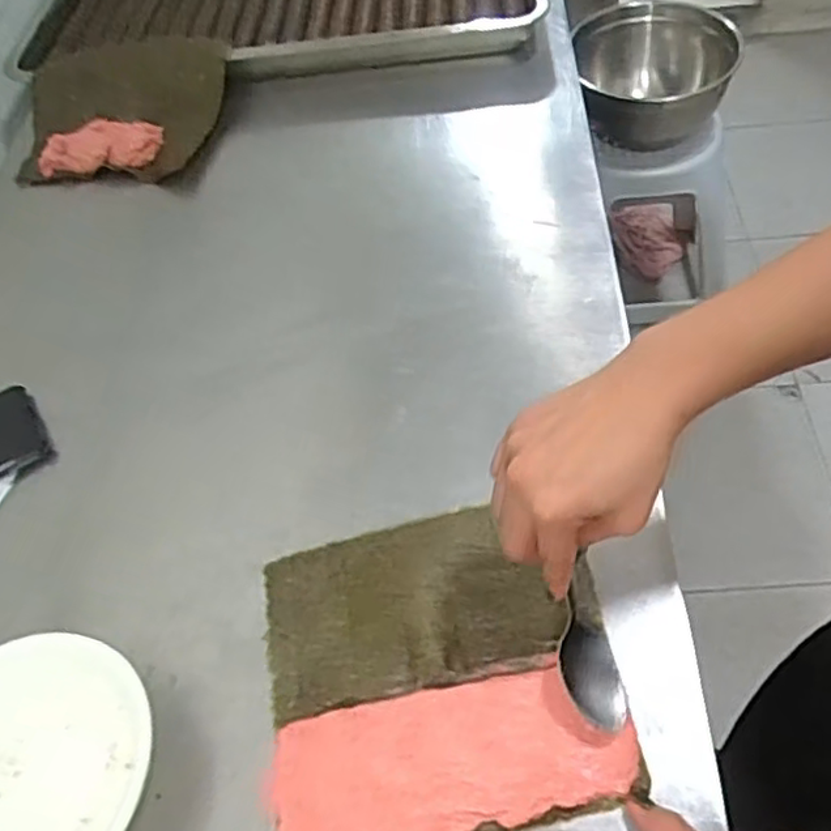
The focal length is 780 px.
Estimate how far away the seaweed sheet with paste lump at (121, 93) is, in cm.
79.6
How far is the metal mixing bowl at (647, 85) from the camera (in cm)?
129.2
